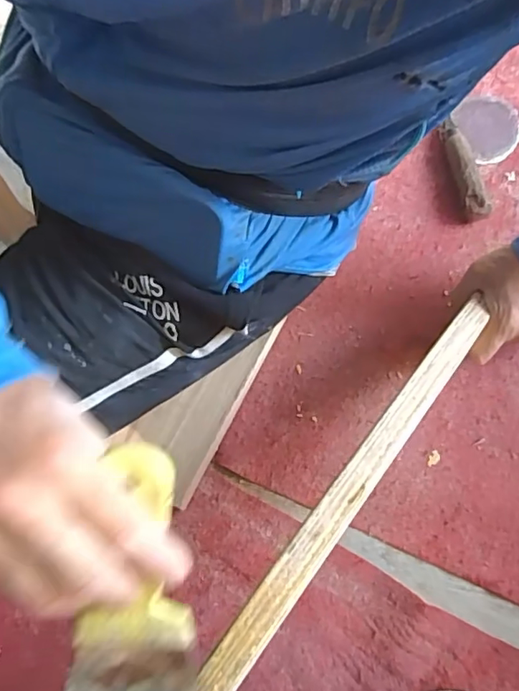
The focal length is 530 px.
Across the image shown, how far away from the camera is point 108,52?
11.71 inches

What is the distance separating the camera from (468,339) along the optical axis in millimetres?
468

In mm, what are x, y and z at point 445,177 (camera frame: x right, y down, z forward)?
(210, -181, 625)

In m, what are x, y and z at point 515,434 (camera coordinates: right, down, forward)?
(0.255, 0.091, 0.510)

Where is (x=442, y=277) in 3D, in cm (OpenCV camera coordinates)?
(19.8, -6.8, 58.3)

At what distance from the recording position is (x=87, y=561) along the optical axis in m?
0.22

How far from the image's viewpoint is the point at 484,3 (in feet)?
0.61

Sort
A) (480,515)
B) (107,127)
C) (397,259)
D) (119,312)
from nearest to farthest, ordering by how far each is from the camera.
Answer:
(107,127) → (119,312) → (480,515) → (397,259)

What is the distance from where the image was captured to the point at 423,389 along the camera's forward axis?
0.42 metres

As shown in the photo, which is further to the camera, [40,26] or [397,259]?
[397,259]

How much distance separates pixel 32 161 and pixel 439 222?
1.349 ft

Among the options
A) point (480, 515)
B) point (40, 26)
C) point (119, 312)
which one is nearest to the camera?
point (40, 26)

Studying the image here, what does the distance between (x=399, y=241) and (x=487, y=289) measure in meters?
0.13

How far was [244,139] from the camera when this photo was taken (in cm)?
31.1

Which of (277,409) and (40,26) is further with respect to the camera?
(277,409)

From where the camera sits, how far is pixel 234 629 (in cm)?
32.2

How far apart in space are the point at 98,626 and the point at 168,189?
273 mm

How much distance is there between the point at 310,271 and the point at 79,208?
17.5cm

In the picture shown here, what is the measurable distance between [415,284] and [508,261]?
10.5 centimetres

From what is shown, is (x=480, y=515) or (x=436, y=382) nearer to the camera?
(x=436, y=382)

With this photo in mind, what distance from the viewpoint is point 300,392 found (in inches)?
21.01

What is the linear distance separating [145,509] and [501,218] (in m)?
0.54

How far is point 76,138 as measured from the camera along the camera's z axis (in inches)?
15.20
